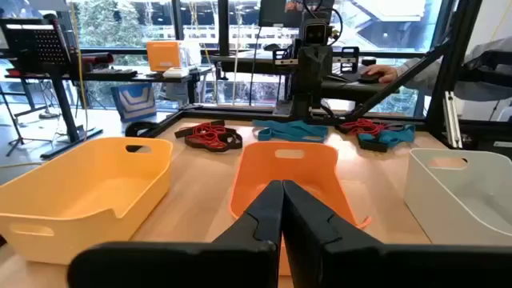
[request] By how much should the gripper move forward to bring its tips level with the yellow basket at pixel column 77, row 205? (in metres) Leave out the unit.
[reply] 0.228
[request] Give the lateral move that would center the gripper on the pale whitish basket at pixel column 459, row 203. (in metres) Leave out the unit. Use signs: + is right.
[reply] 0.200
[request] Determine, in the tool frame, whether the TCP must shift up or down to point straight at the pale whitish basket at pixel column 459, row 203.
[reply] down
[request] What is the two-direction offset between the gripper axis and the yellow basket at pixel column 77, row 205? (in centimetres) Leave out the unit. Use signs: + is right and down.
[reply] -27.8, 15.5
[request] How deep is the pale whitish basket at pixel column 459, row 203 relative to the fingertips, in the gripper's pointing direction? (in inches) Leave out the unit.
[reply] 5.4
